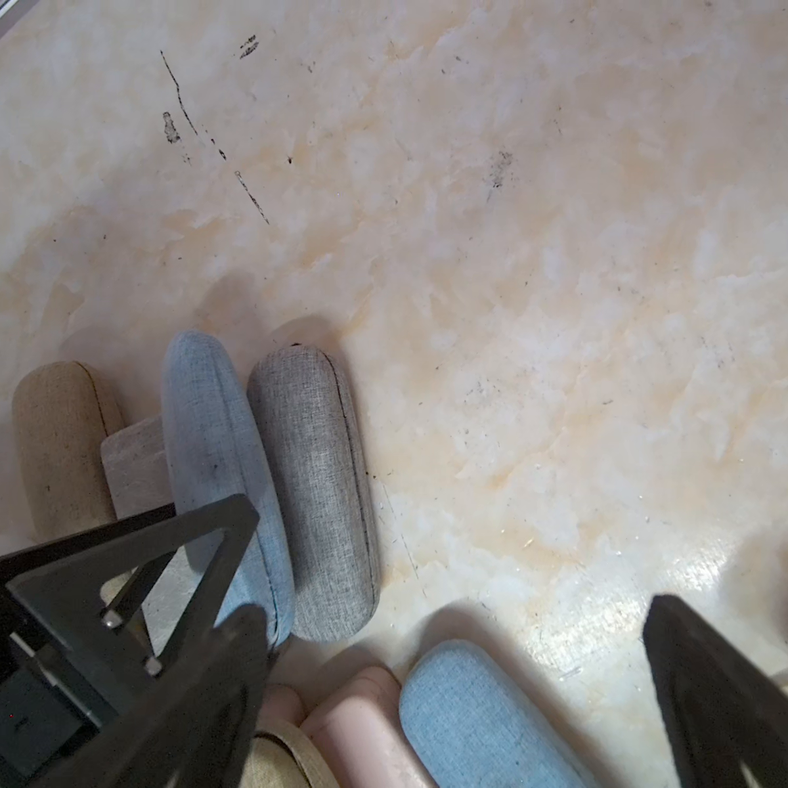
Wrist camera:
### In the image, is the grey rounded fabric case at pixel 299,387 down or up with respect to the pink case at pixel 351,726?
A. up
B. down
A. up

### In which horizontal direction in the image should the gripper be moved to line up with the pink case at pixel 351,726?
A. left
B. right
A. left

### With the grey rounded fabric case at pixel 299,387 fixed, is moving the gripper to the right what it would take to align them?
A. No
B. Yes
A. No

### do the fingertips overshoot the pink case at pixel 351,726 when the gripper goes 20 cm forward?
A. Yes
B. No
A. Yes

